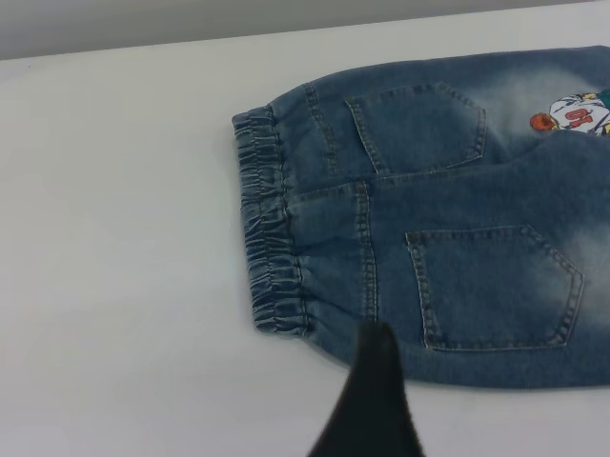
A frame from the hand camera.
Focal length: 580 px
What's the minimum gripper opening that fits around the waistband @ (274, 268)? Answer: 4.1 centimetres
